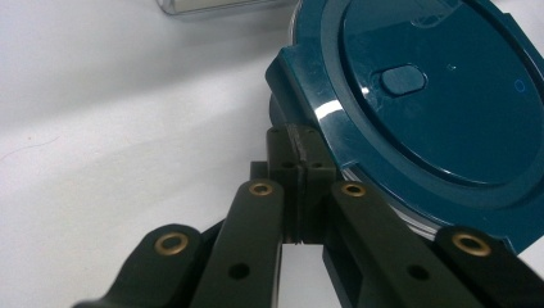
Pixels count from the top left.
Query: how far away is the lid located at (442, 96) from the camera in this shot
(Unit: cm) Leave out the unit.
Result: 11.5
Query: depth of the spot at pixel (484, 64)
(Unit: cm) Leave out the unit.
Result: 11.8
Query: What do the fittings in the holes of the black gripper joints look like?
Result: Brass-coloured rings
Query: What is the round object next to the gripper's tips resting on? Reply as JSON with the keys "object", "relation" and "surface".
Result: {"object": "round container with a blue lid", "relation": "on", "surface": "white surface"}
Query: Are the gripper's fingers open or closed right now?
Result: Closed or nearly closed
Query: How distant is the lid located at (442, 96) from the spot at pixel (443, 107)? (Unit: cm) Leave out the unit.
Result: 0.5
